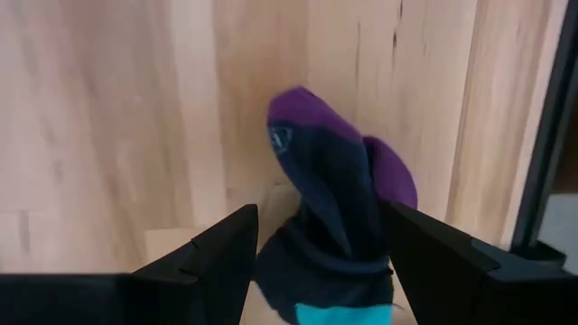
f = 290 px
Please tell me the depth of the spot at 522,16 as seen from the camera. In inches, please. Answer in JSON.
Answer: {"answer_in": 6.1}
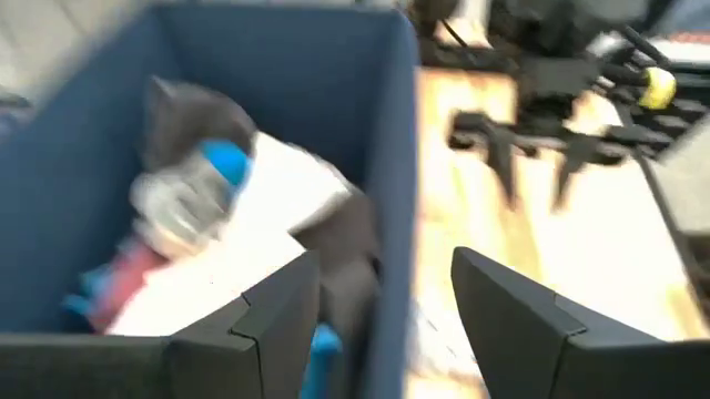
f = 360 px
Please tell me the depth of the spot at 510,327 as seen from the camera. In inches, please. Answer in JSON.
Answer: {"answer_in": 2.9}
